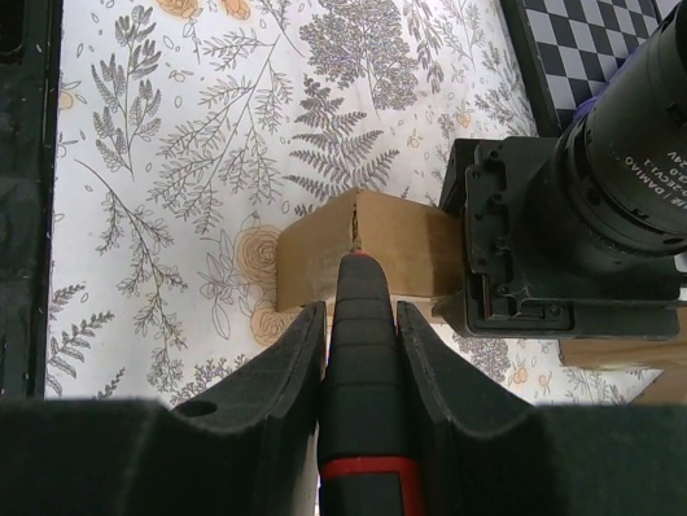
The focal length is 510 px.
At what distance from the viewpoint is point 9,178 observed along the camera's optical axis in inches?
10.19

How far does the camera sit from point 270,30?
0.353m

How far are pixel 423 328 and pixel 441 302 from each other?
143 millimetres

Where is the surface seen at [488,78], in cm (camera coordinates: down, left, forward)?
(-16.7, -13.5, 46.3)

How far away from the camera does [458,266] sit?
260 millimetres

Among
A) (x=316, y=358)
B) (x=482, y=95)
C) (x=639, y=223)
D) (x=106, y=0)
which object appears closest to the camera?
(x=316, y=358)

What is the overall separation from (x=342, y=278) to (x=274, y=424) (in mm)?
96

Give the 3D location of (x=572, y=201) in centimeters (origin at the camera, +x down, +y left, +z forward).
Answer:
(-2.0, -8.0, 17.4)

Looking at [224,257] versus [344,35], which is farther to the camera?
[344,35]

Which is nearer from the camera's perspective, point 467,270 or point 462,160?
point 467,270

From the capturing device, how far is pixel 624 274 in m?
0.201

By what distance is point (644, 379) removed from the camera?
0.482 meters

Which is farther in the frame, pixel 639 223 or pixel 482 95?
pixel 482 95

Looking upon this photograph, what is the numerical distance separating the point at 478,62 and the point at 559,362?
27.8 centimetres

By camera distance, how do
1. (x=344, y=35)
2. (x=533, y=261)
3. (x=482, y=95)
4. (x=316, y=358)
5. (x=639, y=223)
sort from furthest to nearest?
(x=482, y=95) → (x=344, y=35) → (x=533, y=261) → (x=639, y=223) → (x=316, y=358)

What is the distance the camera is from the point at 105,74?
0.952ft

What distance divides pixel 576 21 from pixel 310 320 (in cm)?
55.3

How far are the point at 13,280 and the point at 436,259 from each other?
205 mm

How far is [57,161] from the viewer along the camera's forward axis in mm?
268

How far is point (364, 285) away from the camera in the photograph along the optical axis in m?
0.152

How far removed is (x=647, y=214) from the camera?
14.8 cm

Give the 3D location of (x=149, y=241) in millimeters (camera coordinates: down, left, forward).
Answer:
(-9, 106, 283)

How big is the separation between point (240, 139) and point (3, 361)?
0.571 feet
